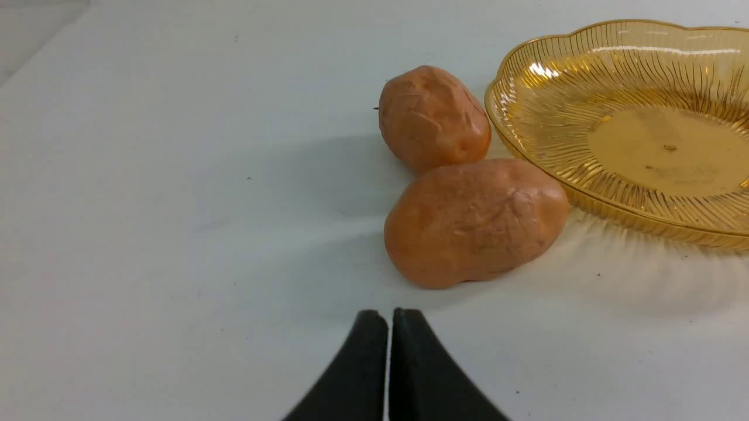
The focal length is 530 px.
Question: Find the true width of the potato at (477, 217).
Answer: 0.061 meters.

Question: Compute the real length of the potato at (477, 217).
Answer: 0.096 meters.

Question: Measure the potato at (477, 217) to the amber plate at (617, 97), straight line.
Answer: 0.230 meters.

